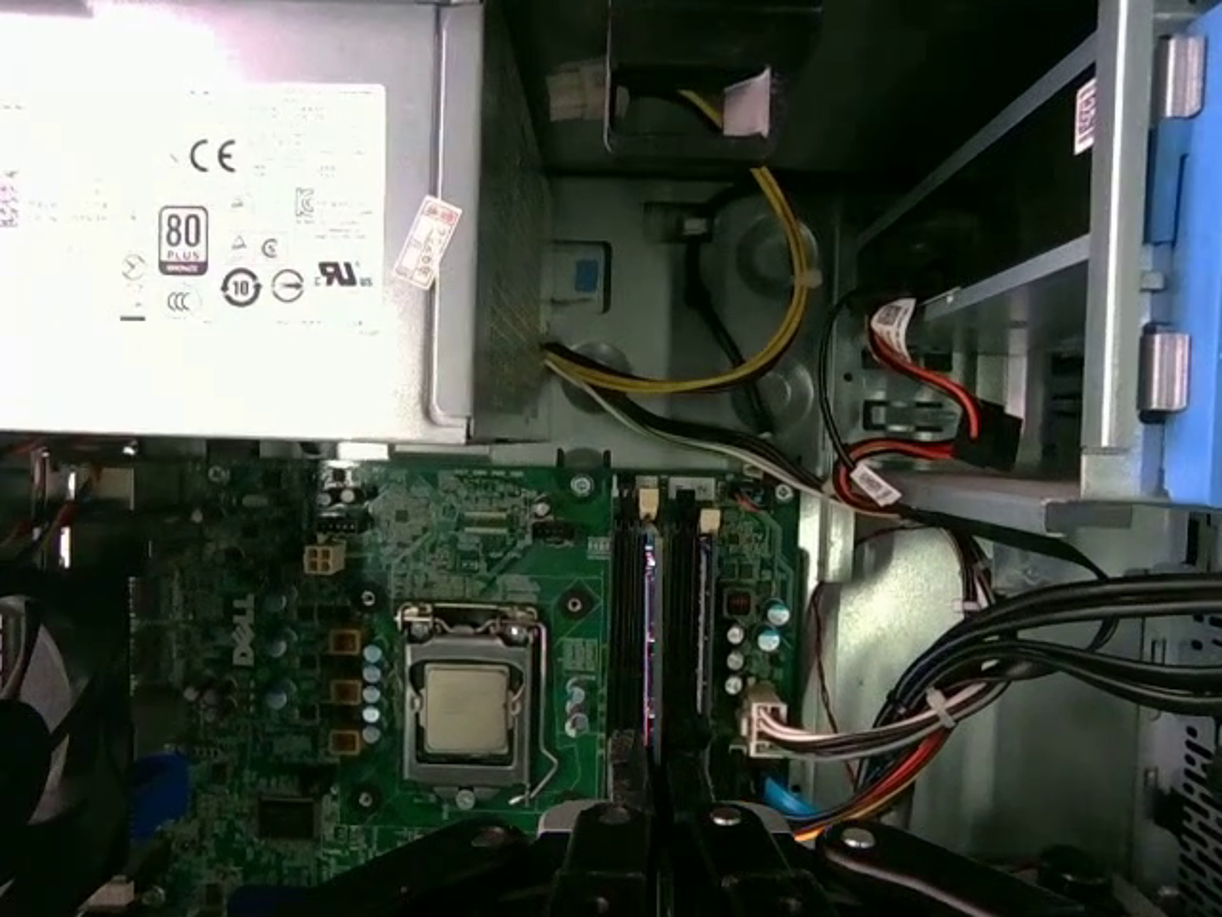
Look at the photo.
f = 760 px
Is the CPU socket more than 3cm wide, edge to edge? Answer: Yes.
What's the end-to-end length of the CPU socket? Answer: ~6.6cm.
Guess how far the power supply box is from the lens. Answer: ~13.0cm.
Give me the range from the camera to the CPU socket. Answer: ~26.9cm.
